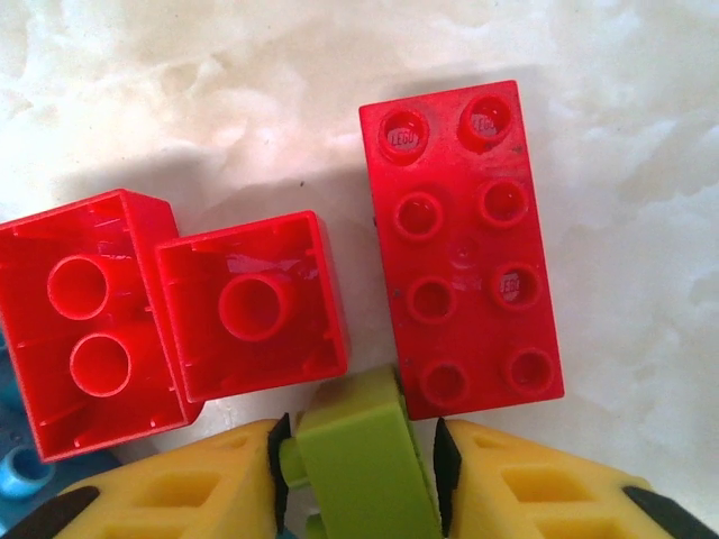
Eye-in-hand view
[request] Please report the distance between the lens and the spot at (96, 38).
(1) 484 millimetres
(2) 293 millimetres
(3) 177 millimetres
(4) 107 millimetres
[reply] (4) 107 millimetres
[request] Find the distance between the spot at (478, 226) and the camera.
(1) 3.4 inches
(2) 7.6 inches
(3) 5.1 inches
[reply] (1) 3.4 inches
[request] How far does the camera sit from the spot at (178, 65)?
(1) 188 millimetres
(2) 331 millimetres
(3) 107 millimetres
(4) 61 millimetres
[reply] (3) 107 millimetres
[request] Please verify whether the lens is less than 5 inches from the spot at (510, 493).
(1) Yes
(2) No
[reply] (1) Yes
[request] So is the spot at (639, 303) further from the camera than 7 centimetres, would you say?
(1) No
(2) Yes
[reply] (2) Yes
